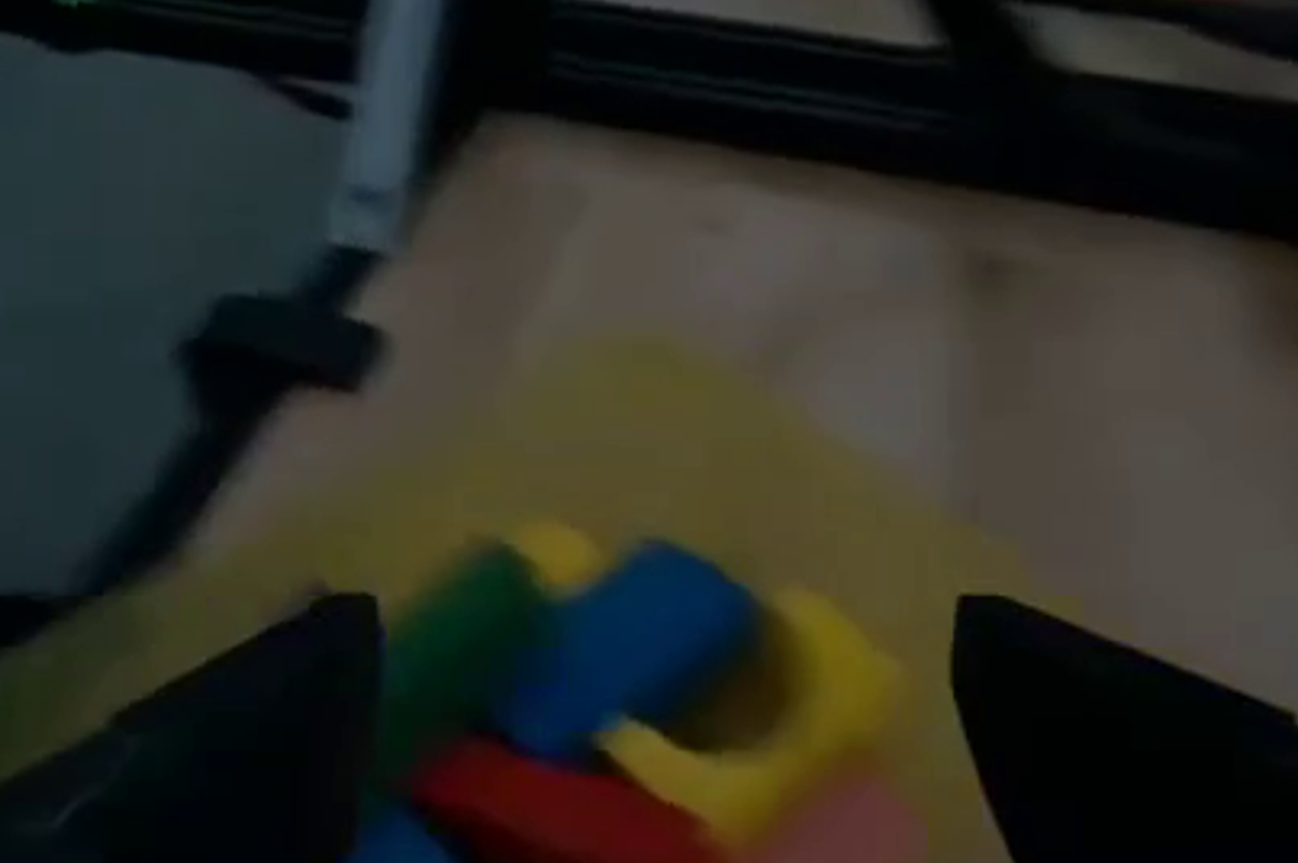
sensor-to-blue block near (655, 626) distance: 220 mm.
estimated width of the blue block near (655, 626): 31 mm.
